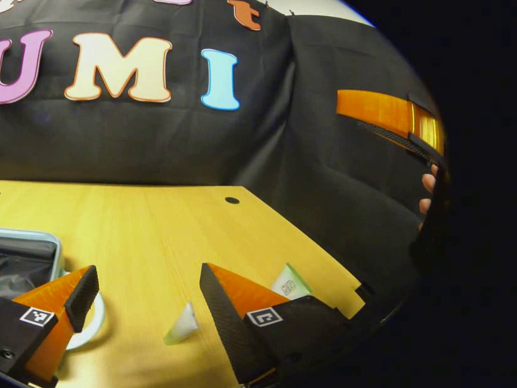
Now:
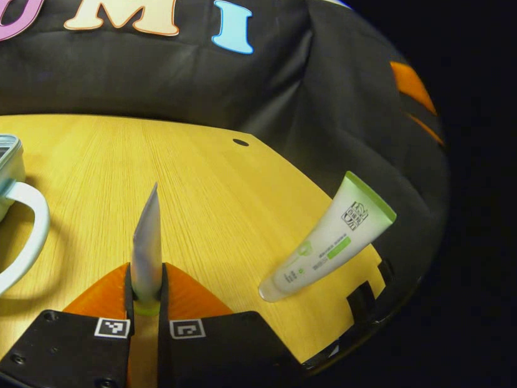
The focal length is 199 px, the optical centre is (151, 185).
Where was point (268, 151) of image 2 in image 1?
[257, 205]
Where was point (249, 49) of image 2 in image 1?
[236, 104]
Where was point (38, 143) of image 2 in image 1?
[61, 221]
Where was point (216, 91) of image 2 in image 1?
[207, 153]
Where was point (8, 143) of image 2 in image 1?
[47, 238]
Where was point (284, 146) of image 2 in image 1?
[272, 194]
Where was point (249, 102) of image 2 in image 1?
[238, 158]
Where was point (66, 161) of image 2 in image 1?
[88, 240]
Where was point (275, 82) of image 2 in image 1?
[260, 134]
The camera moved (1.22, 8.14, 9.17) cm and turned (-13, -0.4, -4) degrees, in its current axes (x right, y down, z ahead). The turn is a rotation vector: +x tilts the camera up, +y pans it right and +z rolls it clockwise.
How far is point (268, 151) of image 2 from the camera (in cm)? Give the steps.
Match in image 1: (257, 205)
Lens distortion: too large to triangulate
Depth ≈ 55.0 cm
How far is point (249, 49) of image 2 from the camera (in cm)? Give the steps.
Match in image 1: (236, 104)
Lens distortion: too large to triangulate
Depth ≈ 47.2 cm
